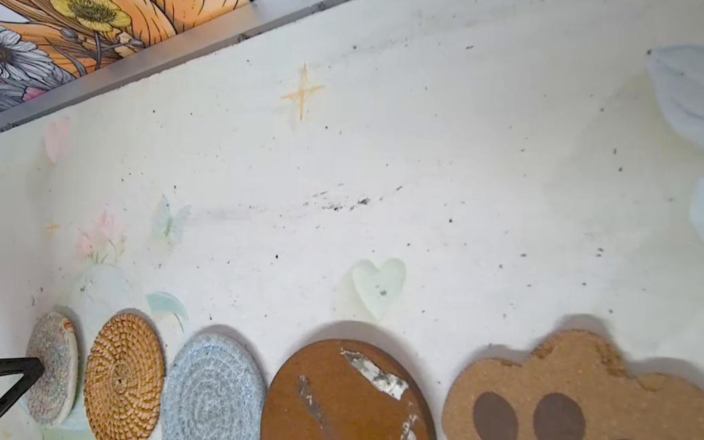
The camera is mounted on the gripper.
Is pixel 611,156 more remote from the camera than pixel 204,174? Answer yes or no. No
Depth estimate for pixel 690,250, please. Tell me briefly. 0.201 metres, roughly.
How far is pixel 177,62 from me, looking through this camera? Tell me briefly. Close to 0.426 metres.
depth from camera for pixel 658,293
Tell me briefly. Somewhere near 0.202 metres.
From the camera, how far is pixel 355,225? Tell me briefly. Depth: 0.280 metres.
